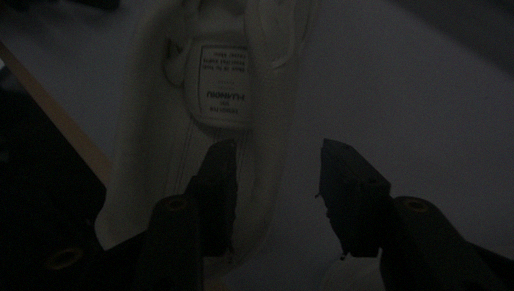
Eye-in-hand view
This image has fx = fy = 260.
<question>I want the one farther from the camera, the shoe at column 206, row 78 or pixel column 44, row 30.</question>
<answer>Pixel column 44, row 30.</answer>
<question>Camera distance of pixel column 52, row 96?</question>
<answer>22.0 centimeters.</answer>
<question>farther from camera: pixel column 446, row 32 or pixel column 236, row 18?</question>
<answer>Pixel column 446, row 32.</answer>
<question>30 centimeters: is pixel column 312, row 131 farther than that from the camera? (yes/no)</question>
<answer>No.</answer>
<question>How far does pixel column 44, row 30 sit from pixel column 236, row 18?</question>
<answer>19.8 centimeters.</answer>
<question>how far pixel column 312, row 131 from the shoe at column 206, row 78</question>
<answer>8.5 centimeters.</answer>
